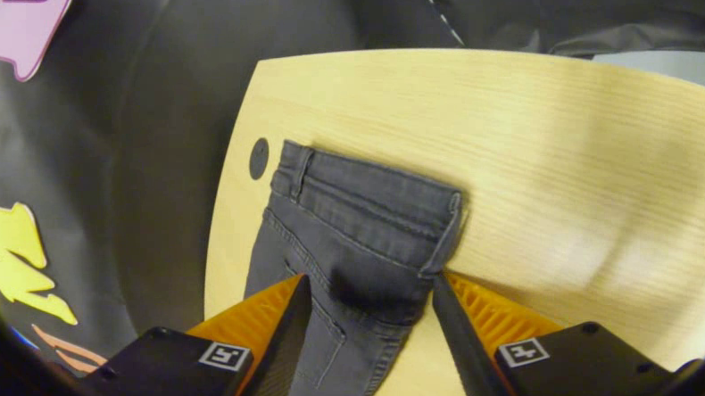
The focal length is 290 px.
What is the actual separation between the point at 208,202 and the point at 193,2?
39.7 centimetres

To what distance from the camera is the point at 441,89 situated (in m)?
0.142

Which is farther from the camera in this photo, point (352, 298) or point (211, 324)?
point (352, 298)

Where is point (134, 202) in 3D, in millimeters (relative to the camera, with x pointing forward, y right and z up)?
(369, -358, -24)

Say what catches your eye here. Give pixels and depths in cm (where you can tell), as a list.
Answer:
- jeans (355,244)
- waistband (369,186): 16.5 cm

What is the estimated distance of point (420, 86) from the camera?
15.4 cm

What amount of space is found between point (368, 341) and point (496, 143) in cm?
14.6

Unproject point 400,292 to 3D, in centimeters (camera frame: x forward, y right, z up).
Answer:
(14.3, 2.4, -5.7)

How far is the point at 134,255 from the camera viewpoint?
1.287 ft

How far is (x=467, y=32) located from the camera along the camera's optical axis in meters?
0.665

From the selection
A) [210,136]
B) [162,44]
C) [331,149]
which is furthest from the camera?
[210,136]

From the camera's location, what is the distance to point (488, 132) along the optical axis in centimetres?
12.1

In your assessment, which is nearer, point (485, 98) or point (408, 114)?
point (485, 98)

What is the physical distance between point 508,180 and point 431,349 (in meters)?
0.109

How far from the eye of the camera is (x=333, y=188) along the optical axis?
0.610 feet

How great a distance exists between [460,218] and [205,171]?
1.470 feet

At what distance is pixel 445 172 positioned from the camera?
0.459 ft

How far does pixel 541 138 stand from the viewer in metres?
0.100
